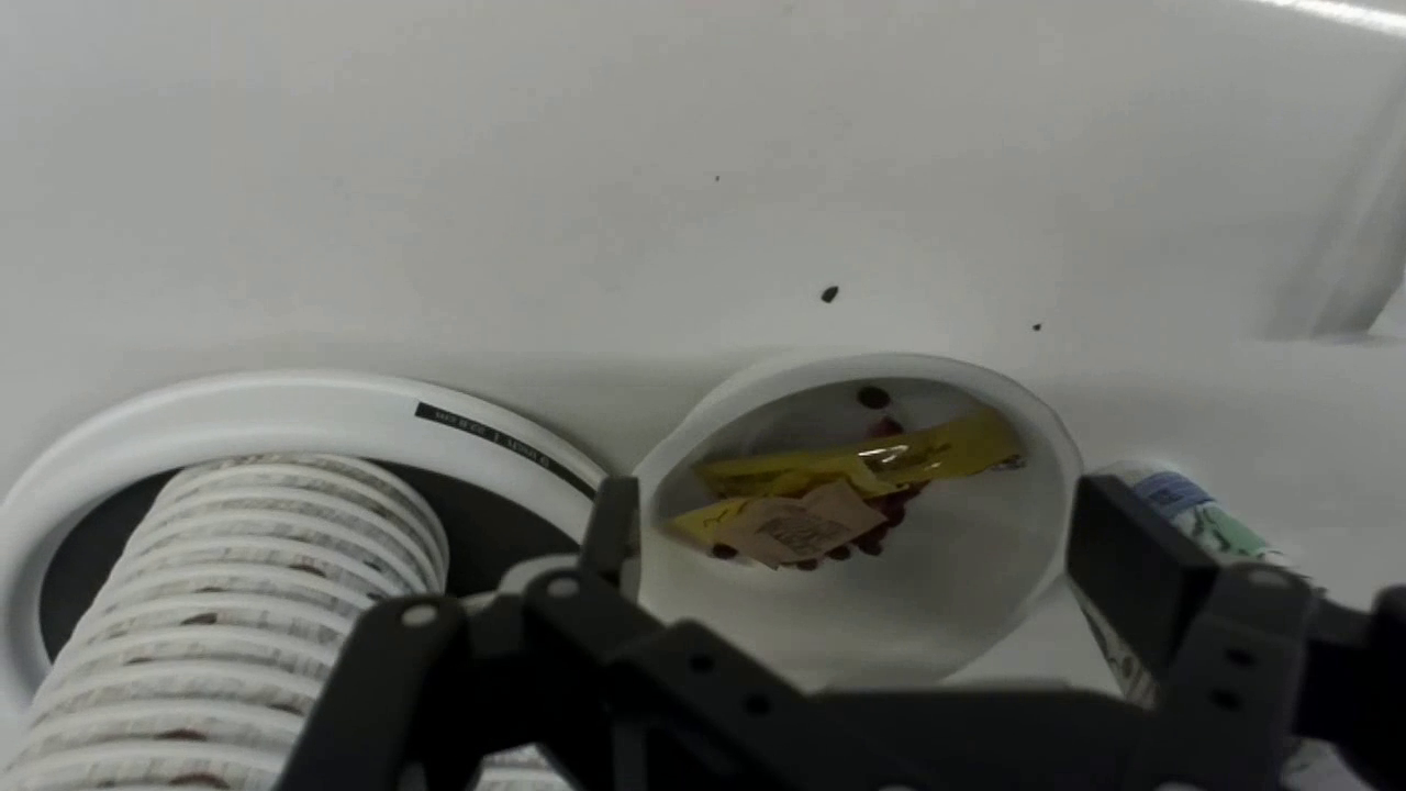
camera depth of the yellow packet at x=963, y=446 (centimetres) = 25.3
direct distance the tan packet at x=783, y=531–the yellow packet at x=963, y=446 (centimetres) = 6.8
